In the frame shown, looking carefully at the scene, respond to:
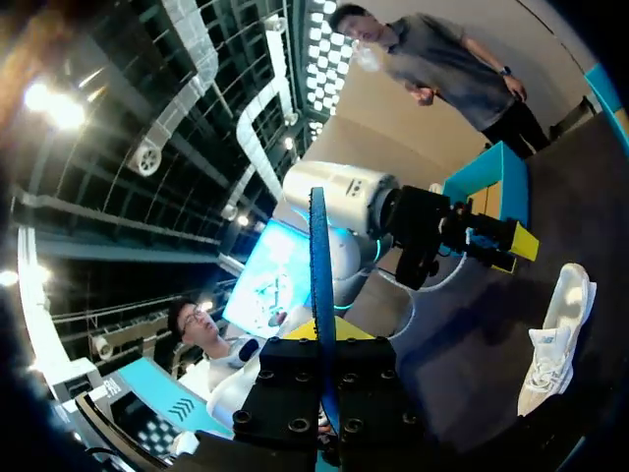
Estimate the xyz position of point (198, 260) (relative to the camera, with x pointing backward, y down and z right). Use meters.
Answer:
(-6.198, 0.642, -4.553)

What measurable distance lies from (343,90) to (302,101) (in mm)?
5309

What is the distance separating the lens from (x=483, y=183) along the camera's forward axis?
622 mm

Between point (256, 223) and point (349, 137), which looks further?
point (256, 223)

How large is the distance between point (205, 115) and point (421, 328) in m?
6.337

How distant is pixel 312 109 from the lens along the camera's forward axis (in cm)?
616.0

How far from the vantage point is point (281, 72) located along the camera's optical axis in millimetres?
4587

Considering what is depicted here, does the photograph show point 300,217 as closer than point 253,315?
No

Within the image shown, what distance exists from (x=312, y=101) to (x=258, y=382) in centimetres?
756.5

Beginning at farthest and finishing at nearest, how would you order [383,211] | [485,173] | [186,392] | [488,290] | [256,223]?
1. [256,223]
2. [186,392]
3. [485,173]
4. [488,290]
5. [383,211]

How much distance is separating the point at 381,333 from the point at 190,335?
1963mm

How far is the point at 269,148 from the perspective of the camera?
702.7 centimetres

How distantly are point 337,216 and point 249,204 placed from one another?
25.566 feet

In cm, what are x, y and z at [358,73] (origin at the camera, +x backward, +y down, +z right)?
(-164.0, -178.2, 31.6)

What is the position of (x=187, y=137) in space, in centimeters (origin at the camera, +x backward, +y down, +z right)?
(-404.2, -278.1, -375.4)

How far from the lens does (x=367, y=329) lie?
2.097 m

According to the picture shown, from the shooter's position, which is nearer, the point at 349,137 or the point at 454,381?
the point at 454,381

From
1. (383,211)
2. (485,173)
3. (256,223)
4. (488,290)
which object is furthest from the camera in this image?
(256,223)

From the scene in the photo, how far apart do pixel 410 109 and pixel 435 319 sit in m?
2.094

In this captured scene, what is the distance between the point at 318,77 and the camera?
4.968m

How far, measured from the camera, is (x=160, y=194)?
422.1 cm

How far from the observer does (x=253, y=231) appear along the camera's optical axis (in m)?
8.106

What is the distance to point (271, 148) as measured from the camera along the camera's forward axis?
7089 mm
